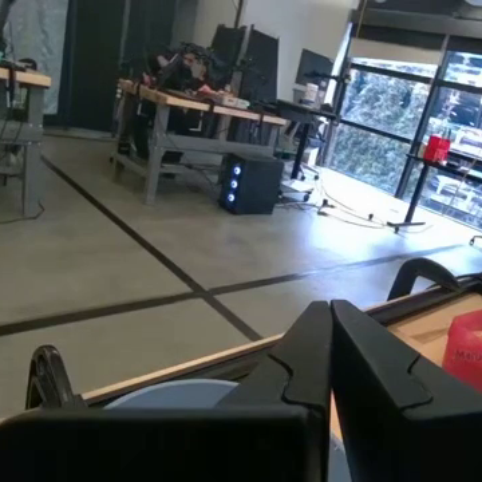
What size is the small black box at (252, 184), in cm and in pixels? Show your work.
Physical size: about 52.6 cm
Edge pixels: (220, 182), (279, 187)
Size in pixels = sqrt((279 - 220)^2 + (187 - 182)^2) = 59 px
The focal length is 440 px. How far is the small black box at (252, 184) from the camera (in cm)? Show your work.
Distance = focal length * physical size / size in pixels = 440 * 52.6 / 59 = 392.3 cm
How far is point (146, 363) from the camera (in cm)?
169.4
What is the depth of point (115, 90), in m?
5.020
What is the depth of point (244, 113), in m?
3.591
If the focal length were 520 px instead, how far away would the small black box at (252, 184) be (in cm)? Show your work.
Distance = focal length * physical size / size in pixels = 520 * 52.6 / 59 = 463.6 cm
